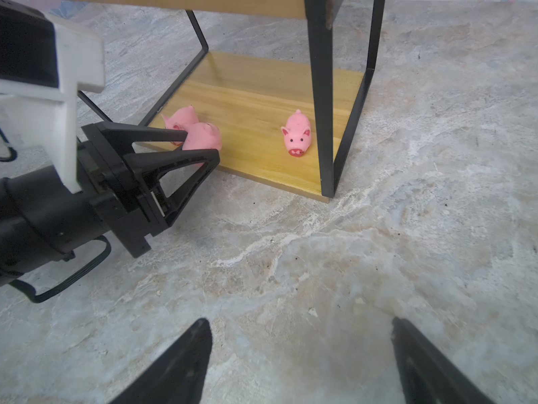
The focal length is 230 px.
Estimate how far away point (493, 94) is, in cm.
29.1
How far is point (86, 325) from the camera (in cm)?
21.8
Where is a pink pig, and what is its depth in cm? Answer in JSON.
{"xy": [297, 138], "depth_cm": 24.8}
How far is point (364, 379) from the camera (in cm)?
17.6
